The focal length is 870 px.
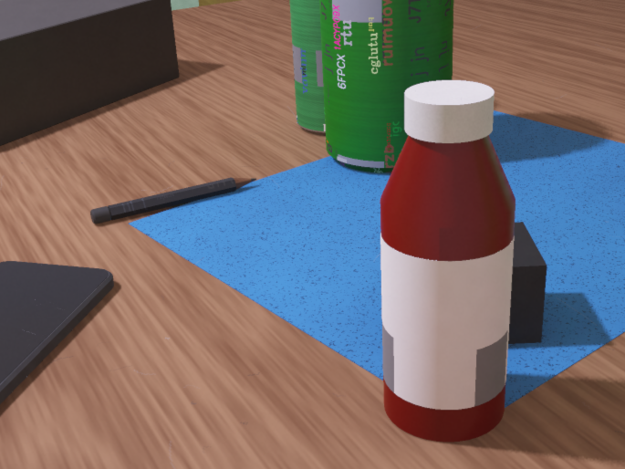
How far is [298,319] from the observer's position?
1.361 ft

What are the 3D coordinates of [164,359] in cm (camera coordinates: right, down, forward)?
(-6.7, 5.7, 39.0)

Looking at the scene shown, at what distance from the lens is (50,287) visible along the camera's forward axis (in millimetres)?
440

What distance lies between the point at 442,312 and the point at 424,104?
0.240 feet

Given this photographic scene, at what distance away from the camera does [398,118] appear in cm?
56.0

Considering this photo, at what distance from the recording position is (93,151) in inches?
25.75

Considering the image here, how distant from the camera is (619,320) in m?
0.400

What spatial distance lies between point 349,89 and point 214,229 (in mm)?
131

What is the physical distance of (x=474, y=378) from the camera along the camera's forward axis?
0.317 metres

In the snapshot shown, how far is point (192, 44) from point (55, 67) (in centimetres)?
28.4

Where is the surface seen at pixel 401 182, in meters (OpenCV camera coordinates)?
(0.031, -0.018, 0.299)

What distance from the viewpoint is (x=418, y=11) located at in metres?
0.534

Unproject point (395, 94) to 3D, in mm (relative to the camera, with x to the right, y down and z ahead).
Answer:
(53, -89, 553)

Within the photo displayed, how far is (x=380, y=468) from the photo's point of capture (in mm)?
317

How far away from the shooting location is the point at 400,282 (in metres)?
0.308

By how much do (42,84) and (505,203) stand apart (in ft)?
1.661

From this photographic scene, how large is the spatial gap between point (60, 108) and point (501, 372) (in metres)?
0.510
